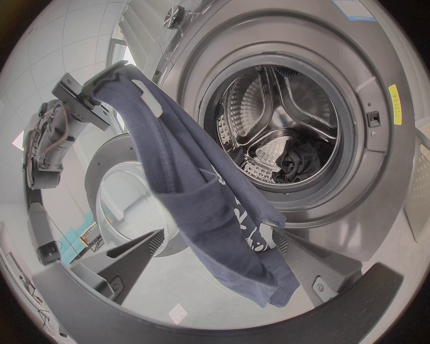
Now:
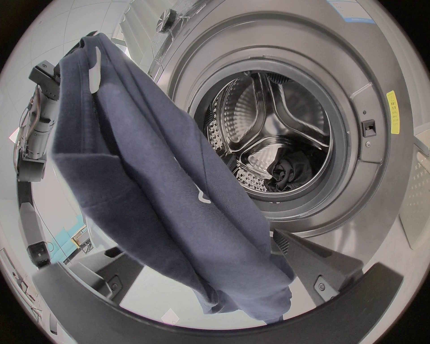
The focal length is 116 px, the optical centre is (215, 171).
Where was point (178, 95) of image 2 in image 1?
[189, 90]
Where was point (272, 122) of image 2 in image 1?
[279, 115]
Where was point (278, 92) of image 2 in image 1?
[284, 85]
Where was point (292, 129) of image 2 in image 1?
[299, 121]
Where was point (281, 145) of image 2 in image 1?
[288, 137]
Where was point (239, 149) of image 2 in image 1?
[246, 142]
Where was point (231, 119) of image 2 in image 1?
[238, 113]
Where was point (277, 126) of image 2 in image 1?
[284, 119]
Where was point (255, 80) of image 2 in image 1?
[261, 73]
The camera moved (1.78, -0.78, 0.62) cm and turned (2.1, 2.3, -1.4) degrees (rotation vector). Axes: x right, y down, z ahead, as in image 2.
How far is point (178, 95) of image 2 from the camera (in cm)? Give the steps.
In image 1: (189, 90)
Lens distortion: too large to triangulate
Depth by eye ≈ 22.2 cm
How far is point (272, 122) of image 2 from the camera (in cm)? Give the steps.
In image 1: (279, 115)
Lens distortion: too large to triangulate
Depth by eye ≈ 38.1 cm
